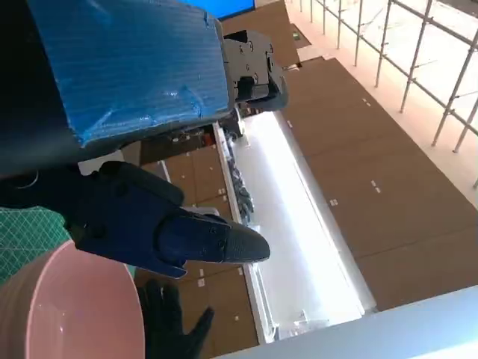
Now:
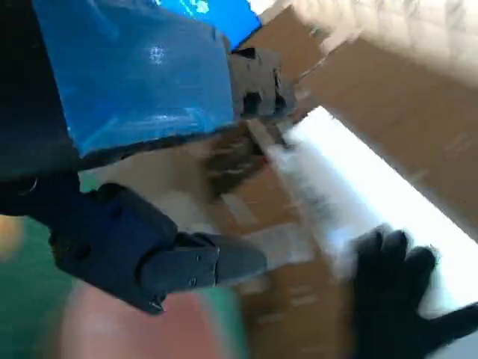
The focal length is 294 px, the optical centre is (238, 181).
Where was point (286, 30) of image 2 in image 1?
[273, 19]
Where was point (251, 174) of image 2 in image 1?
[195, 148]
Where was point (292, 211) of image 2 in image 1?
[225, 197]
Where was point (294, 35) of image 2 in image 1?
[279, 28]
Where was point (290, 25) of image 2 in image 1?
[279, 16]
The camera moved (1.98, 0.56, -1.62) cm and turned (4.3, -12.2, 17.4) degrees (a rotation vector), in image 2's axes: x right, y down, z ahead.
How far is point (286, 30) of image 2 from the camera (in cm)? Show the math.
Match in image 1: (273, 19)
Lens distortion: small
Without the rotation = (273, 19) rotated by (-4.3, 12.2, -17.4) degrees = (288, 30)
Shift in x = 288 - 286 = 2 px, too small to triangulate
Depth: about 371.9 cm
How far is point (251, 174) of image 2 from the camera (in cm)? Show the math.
Match in image 1: (195, 148)
Lens distortion: small
Without the rotation = (195, 148) rotated by (-4.3, 12.2, -17.4) degrees = (253, 175)
Shift in x = 253 - 251 = 2 px, too small to triangulate
Depth: about 297.3 cm
